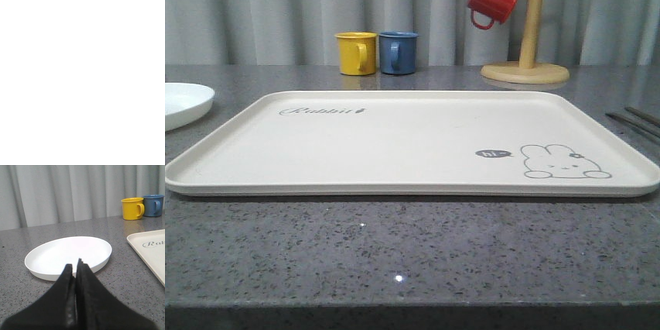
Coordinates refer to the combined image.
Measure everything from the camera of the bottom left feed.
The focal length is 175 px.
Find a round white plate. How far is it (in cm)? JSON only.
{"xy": [70, 254], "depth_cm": 41.0}
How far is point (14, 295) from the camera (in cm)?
28.8
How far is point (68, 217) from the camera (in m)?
0.724
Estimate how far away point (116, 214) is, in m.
0.720
